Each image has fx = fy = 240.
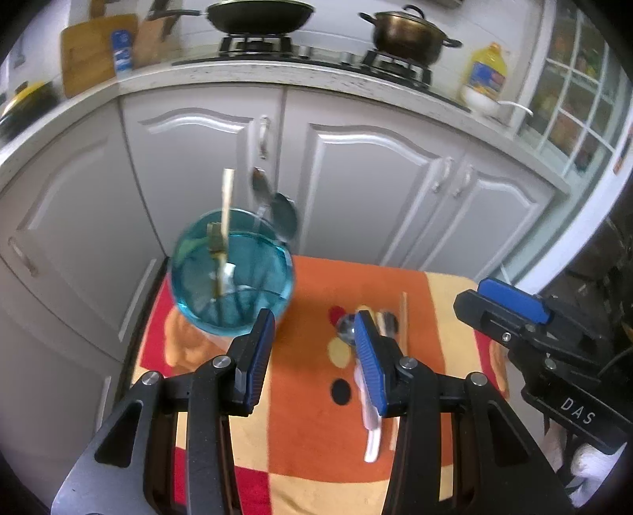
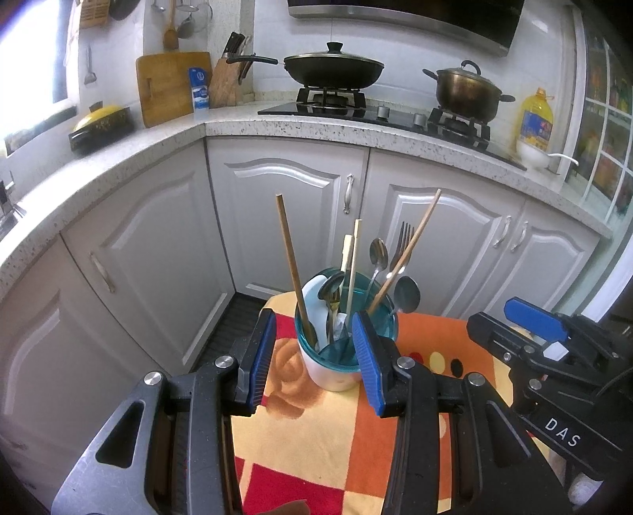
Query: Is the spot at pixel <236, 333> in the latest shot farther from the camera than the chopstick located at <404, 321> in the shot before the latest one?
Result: yes
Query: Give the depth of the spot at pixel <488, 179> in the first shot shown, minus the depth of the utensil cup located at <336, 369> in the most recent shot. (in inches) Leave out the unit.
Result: 11.3
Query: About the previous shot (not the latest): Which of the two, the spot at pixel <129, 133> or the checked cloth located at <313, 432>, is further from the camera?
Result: spot at pixel <129, 133>
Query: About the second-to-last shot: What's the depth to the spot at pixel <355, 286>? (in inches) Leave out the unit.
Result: 14.8
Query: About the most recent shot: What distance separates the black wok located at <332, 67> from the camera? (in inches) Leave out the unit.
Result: 20.6
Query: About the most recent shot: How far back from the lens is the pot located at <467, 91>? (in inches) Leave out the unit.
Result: 19.2
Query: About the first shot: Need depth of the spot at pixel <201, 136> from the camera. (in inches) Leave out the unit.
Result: 19.3
